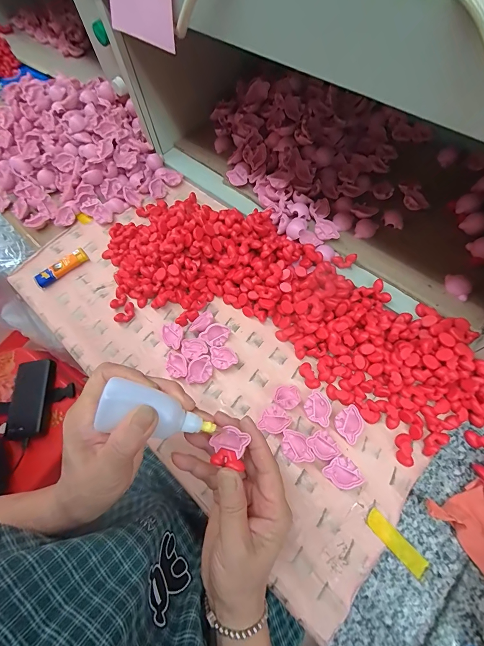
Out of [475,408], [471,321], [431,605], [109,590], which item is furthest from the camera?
[471,321]

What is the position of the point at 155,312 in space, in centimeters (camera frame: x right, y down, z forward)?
(-11.9, -1.4, 41.1)

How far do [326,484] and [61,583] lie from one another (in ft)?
0.76

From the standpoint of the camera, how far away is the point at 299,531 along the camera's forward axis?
29.3 centimetres

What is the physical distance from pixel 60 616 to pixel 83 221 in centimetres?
49.5

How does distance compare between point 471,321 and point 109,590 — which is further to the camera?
point 471,321

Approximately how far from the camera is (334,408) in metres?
0.34

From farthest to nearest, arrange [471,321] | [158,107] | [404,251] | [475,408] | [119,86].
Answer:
[119,86], [158,107], [404,251], [471,321], [475,408]

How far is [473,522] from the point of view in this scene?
28.2cm

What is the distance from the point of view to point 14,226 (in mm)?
529

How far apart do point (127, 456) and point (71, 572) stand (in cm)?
8.3

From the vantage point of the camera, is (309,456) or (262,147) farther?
(262,147)

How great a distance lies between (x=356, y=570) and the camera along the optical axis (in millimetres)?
277

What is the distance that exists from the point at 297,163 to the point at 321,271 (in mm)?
179

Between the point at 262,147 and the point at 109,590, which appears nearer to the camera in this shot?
the point at 109,590

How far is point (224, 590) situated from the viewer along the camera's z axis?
0.22 m

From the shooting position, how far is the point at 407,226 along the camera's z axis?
42.1 centimetres

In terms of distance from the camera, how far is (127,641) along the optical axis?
0.19 meters

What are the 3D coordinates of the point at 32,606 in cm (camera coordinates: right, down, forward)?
(-12.9, 17.4, 18.5)

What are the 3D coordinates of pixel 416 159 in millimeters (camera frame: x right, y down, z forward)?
(270, -253, 466)

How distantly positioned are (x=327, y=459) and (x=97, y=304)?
0.35 meters

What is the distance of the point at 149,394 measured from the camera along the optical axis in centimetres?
23.2

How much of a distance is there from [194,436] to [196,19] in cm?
38.3
